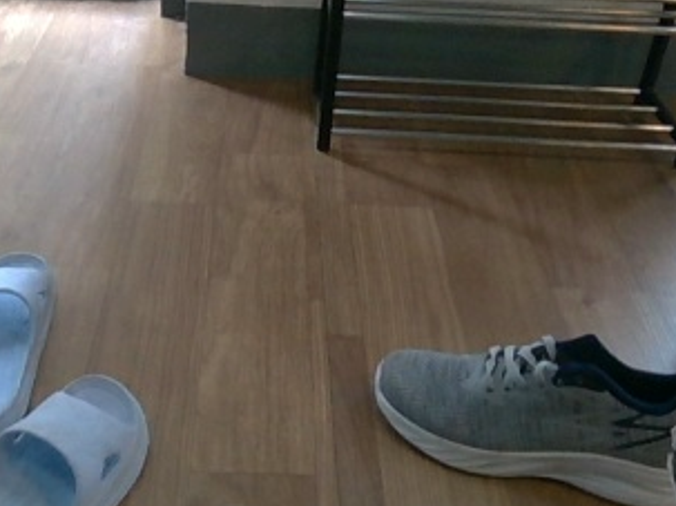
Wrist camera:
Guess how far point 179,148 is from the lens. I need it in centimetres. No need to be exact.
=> Approximately 119 cm.
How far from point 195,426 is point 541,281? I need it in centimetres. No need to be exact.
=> roughly 41 cm
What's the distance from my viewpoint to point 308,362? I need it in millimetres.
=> Roughly 842 mm from the viewpoint.
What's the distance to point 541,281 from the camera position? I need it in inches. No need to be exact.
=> About 38 in from the camera.
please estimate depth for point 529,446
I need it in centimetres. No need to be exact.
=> Estimated at 75 cm.
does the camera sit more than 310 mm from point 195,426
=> yes
